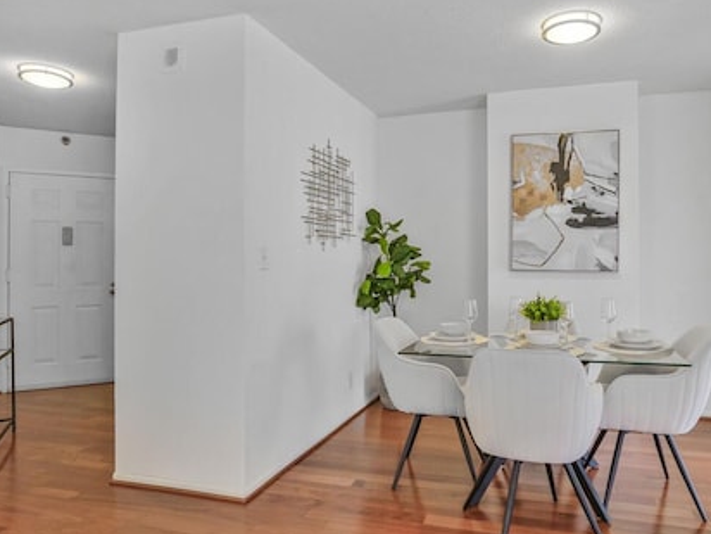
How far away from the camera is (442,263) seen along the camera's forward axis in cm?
467

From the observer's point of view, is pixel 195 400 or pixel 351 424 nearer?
pixel 195 400

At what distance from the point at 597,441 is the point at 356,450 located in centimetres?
151

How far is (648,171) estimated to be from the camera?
396 cm

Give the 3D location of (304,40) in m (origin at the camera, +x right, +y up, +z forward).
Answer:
(-0.29, 1.32, 3.17)

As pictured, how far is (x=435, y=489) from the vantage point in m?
2.87

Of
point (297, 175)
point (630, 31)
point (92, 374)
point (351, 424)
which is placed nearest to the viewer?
point (630, 31)

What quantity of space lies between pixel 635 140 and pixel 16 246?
5538 millimetres

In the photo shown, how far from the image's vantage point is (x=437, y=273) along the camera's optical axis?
4684 mm

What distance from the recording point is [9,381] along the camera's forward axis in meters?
5.51

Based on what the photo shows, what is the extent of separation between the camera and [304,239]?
11.6ft

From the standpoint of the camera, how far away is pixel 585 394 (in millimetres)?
2048

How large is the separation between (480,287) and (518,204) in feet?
2.87

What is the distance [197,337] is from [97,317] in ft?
11.0

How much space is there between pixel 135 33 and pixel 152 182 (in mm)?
826

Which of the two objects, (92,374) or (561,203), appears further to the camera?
(92,374)

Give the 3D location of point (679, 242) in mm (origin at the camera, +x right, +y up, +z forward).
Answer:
(2498, 186, 3896)

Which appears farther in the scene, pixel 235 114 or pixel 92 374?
pixel 92 374

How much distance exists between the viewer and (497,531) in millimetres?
2418

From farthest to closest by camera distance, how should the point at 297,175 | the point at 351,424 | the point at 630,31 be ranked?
the point at 351,424
the point at 297,175
the point at 630,31

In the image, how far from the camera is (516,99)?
13.1 ft

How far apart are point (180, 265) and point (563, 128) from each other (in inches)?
110

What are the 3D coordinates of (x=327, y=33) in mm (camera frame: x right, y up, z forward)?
(-151, 1320, 3055)
